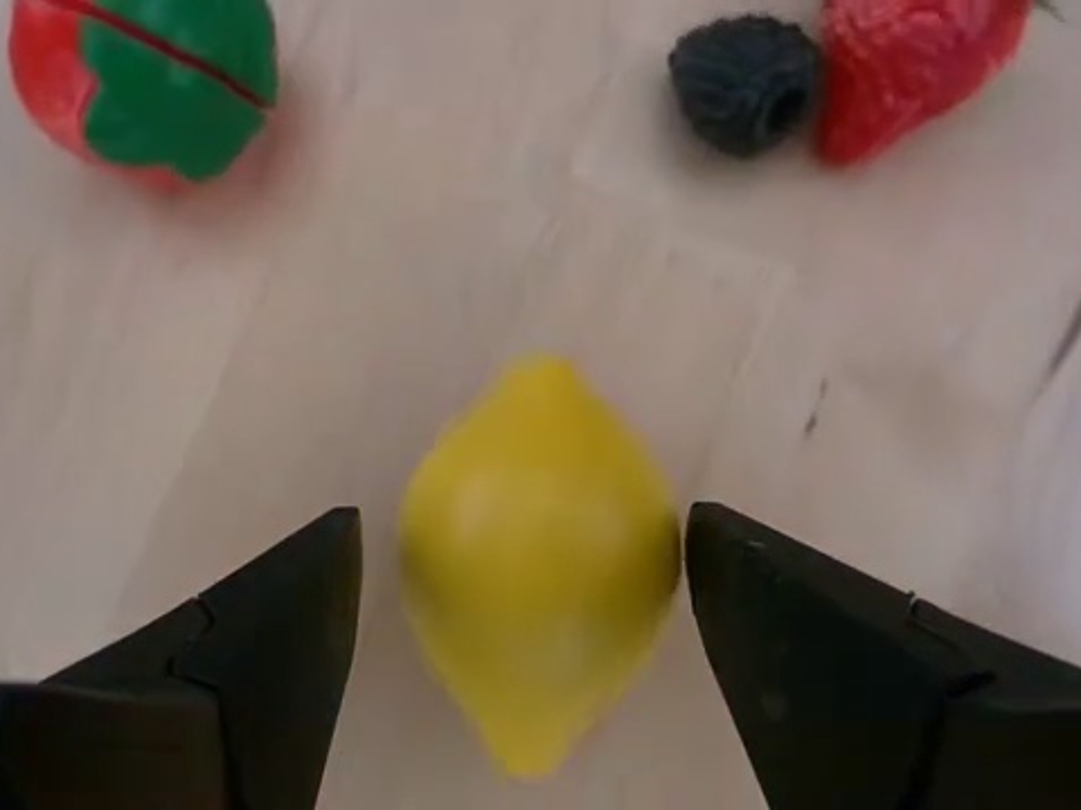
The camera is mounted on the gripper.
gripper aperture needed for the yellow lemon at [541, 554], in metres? Roughly 0.046 m
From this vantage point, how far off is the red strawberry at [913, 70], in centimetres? Roughly 12.1 cm
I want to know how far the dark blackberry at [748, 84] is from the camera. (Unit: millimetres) Roughly 128 mm
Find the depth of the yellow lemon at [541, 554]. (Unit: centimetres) Roughly 10.0 cm
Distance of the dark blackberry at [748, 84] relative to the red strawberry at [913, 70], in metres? Roughly 0.026 m
